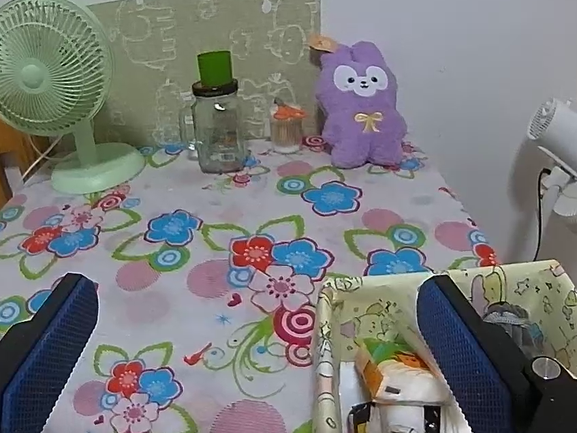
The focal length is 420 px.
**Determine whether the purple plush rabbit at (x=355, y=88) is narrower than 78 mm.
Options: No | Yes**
No

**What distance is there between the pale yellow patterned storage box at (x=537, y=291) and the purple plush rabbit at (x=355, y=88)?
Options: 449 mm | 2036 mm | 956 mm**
449 mm

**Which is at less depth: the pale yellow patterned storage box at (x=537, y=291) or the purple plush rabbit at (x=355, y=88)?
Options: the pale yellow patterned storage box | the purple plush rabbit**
the pale yellow patterned storage box

